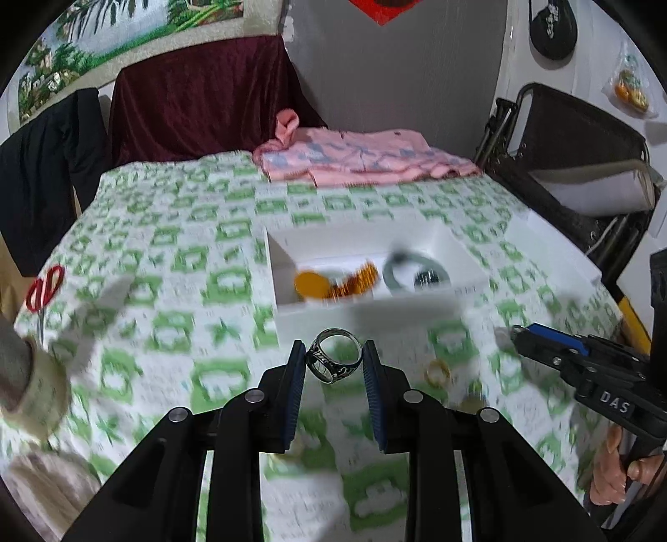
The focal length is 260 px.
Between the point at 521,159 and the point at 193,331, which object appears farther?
the point at 521,159

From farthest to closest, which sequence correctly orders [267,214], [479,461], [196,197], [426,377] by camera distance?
[196,197] → [267,214] → [426,377] → [479,461]

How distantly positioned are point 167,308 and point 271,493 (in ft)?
0.574

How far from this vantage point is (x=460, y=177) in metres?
0.515

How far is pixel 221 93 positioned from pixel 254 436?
0.601 m

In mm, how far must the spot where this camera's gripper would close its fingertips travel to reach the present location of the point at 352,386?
55

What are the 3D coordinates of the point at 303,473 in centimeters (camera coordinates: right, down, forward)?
(-1.9, 11.4, 12.3)

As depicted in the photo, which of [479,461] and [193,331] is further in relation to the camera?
[193,331]

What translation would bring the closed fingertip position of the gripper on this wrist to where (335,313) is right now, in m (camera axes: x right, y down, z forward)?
(0.000, -0.015, 0.041)

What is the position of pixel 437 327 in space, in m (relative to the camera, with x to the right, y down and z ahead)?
(0.090, 0.039, 0.212)

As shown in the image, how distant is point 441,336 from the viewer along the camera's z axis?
8.08 inches

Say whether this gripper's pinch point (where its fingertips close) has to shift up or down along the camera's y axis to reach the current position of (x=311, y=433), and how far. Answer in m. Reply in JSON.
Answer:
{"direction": "down", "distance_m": 0.060}

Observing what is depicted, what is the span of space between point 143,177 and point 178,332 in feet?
1.468

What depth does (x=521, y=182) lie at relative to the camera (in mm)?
562

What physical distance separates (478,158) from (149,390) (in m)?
1.003

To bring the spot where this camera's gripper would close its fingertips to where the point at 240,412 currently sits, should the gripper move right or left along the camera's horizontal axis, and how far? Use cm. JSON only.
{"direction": "left", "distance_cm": 2.9}

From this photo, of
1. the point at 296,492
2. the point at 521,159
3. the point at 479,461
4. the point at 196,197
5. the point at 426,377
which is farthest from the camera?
the point at 521,159

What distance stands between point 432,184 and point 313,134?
0.356 m

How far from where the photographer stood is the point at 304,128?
1.987 ft

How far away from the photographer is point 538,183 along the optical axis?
52.3 cm

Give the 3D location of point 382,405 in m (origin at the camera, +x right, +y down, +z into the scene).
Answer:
(0.016, 0.041, 0.079)

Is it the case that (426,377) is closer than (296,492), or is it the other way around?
(296,492)

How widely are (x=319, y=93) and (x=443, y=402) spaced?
800mm

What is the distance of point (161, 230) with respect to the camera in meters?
0.278

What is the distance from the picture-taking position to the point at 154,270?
0.226 metres

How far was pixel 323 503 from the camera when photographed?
0.109 metres

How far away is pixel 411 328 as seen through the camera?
0.688 feet
